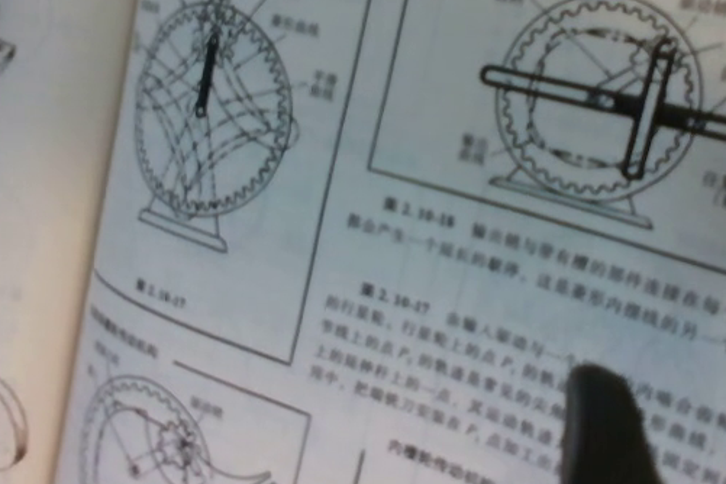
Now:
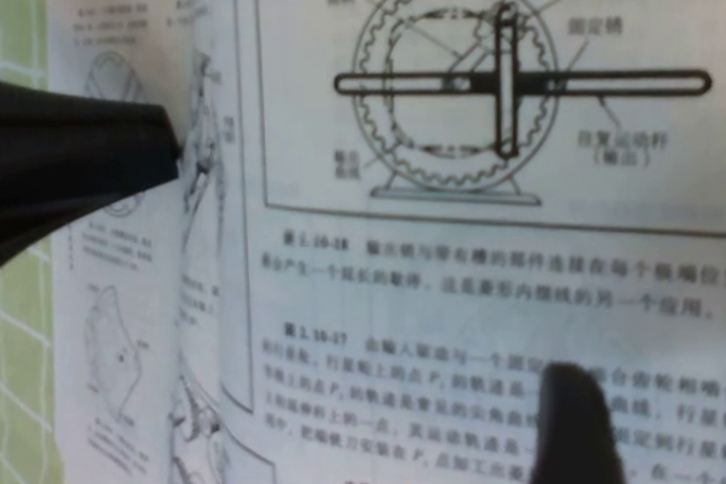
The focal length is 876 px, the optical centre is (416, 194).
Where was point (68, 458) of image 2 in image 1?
out of view
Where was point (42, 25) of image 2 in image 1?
out of view
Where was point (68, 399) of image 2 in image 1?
out of view
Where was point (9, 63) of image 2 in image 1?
out of view
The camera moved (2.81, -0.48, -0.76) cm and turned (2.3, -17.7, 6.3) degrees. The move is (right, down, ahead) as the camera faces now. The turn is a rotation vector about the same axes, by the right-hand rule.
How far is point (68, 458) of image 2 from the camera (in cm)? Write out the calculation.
Match in image 1: out of view, so can't triangulate
Depth by eye ≈ 37.4 cm
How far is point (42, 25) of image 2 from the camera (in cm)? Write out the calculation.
Match in image 1: out of view, so can't triangulate
Depth by eye ≈ 34.1 cm
